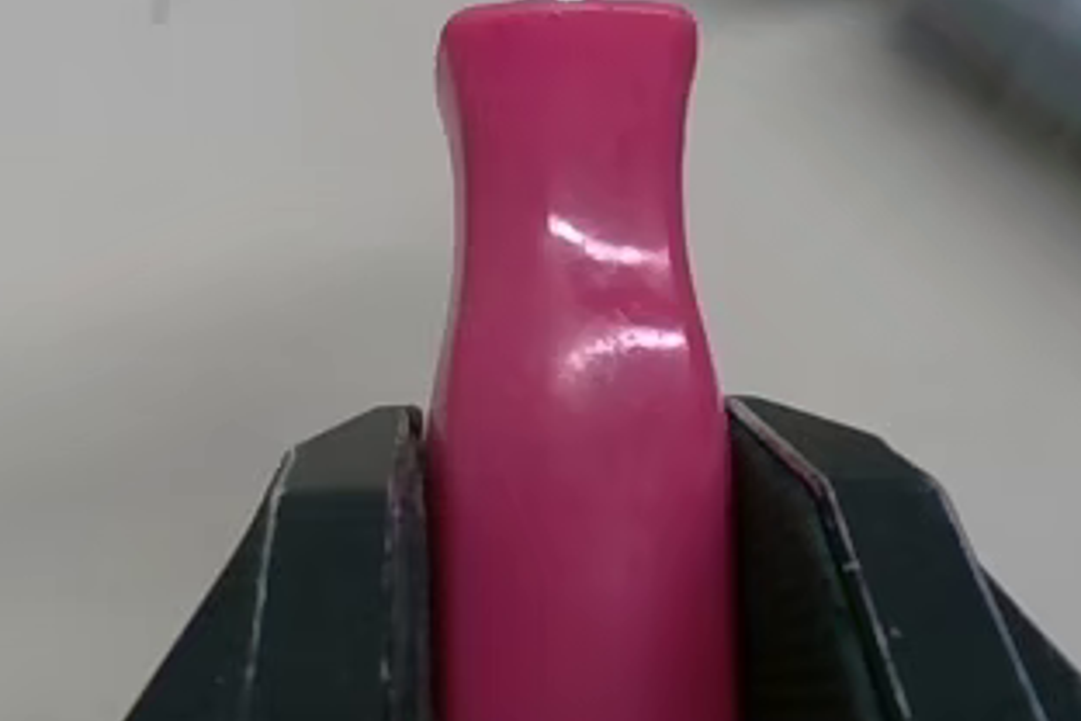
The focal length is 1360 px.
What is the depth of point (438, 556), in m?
0.085
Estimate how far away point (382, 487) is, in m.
0.078
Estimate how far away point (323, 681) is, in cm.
6.4
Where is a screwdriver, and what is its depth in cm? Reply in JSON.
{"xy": [569, 143], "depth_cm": 9.3}
